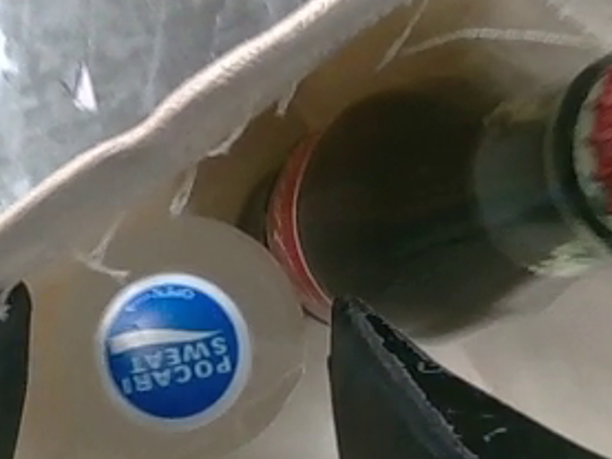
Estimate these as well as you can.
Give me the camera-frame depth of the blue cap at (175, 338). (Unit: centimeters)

16.5 centimeters

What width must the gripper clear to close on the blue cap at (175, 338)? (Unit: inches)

1.1 inches

